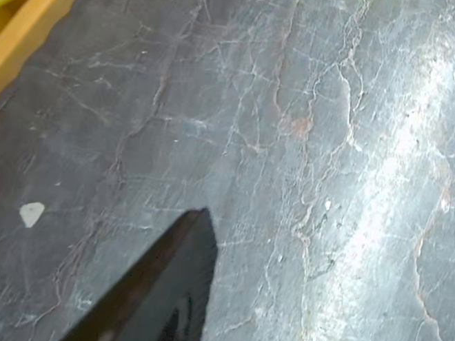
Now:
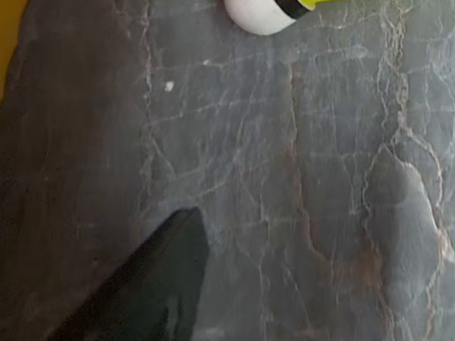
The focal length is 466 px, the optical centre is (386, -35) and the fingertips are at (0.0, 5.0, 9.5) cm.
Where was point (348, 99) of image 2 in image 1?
[325, 28]
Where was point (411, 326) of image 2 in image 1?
[315, 170]
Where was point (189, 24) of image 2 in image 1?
out of view
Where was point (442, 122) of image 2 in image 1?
[372, 66]
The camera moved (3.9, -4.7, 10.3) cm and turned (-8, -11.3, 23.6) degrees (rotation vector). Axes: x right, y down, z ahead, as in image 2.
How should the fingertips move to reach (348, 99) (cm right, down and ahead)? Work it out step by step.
Same point in image 1: (325, 28)
Lens distortion: small
With the camera's turn undone = (325, 28) rotated by (8, 11.3, -23.6) degrees = (432, -36)
Shift in y = -36 - 99 = -135 px
Pixels from centre = -36 - (-35) = -1 px
Depth = (focal length * move down - pixels from centre * move ahead) / shift = (466 * (-4.7) - (-1) * 10.3) / (-135) = (-2190.2 - (-10.3)) / (-135) = -2179.9 / (-135) = 16.1 cm
Right of the camera ~ -1.3 cm
Down from the camera ~ 4.3 cm
From the fingertips = (right, down, depth) - fingertips = (-1.3, 4.3, 16.1) - (0.0, 5.0, 9.5) = (-1.3, -0.7, 6.6) cm
Between the fingers? no
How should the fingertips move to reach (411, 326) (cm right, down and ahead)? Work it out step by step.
Same point in image 1: (315, 170)
Lens distortion: small
With the camera's turn undone = (315, 170) rotated by (8, 11.3, -23.6) degrees = (477, 91)
Shift in y = 91 - 326 = -235 px
Pixels from centre = 91 - (-35) = 126 px
Depth = (focal length * move down - pixels from centre * move ahead) / shift = (466 * (-4.7) - 126 * 10.3) / (-235) = (-2190.2 - 1297.8) / (-235) = -3488 / (-235) = 14.8 cm
Right of the camera ~ 0.8 cm
Down from the camera ~ 10.7 cm
From the fingertips = (right, down, depth) - fingertips = (0.8, 10.7, 14.8) - (0.0, 5.0, 9.5) = (0.8, 5.7, 5.3) cm
Between the fingers? no
